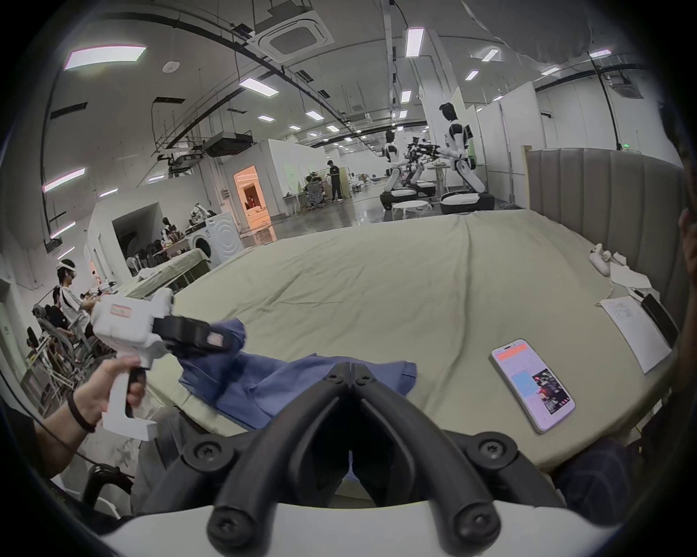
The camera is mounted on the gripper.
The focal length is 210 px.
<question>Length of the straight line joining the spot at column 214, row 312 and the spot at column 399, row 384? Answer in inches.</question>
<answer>24.5 in</answer>
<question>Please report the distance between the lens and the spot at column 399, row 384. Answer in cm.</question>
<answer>24.0 cm</answer>
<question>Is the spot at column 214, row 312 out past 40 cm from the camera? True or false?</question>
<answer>true</answer>
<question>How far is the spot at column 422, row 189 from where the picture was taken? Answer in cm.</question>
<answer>438.6 cm</answer>
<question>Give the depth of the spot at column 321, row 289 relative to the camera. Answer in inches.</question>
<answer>22.2 in</answer>
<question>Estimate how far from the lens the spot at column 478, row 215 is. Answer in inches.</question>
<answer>36.1 in</answer>
